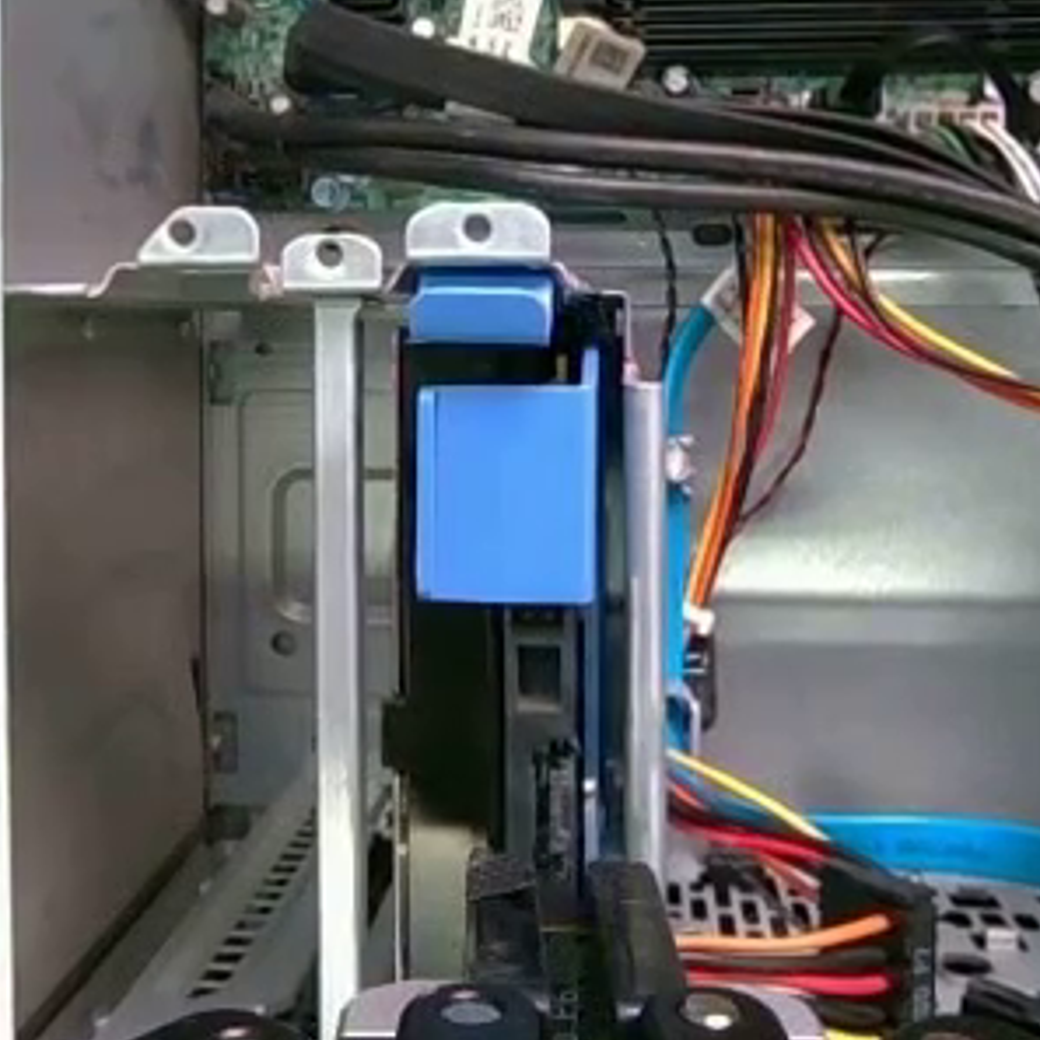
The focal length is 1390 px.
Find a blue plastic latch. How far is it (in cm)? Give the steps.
Position in the image: (505, 453)
Endpoints: (507, 386), (507, 604)
Apparent size = 604 - 386 = 218 px
Actual size: about 2.6 cm
Depth = focal length * actual size / apparent size = 1390 * 2.6 / 218 = 16.6 cm
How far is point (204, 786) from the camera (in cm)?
31.5
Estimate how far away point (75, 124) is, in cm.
25.6
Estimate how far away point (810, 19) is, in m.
0.299
